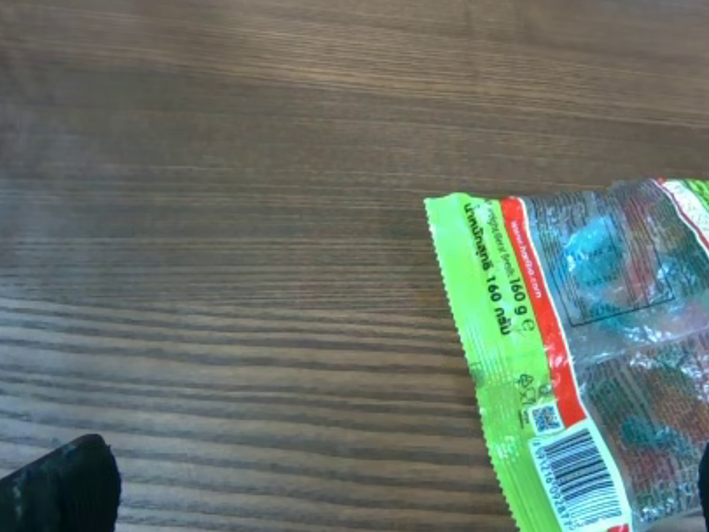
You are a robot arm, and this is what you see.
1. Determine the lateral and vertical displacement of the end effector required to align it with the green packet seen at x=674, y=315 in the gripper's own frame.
9.8 centimeters to the right; 3.8 centimeters down
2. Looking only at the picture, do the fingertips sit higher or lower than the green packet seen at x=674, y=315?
lower
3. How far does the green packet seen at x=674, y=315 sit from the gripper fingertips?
approx. 15.2 centimeters
